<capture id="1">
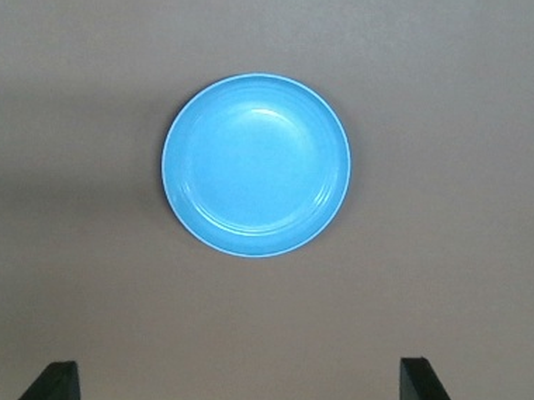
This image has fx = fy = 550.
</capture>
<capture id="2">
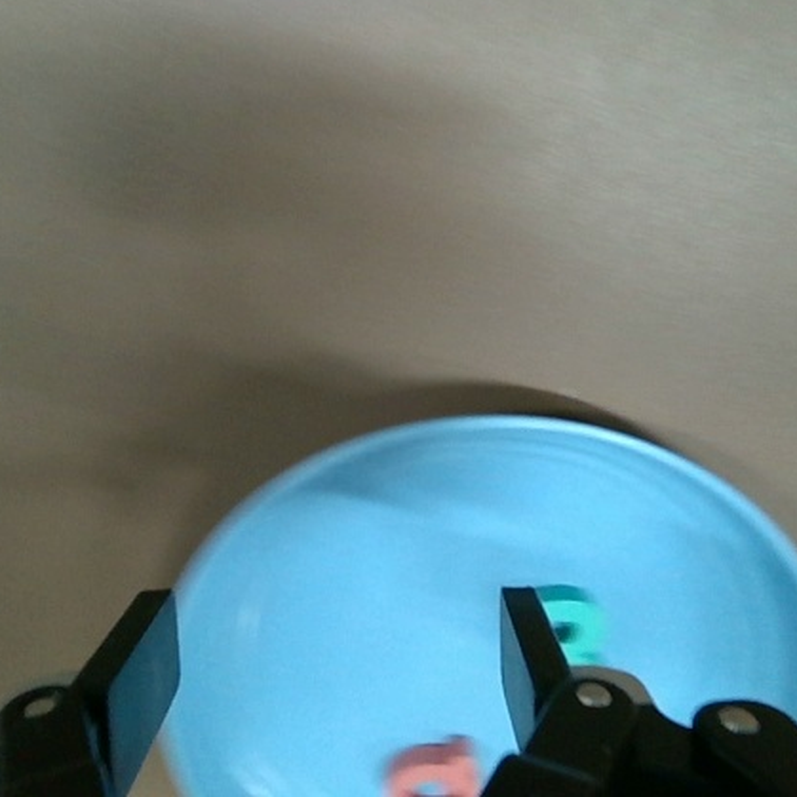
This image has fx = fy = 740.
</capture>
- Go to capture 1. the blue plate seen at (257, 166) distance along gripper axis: 42.9 cm
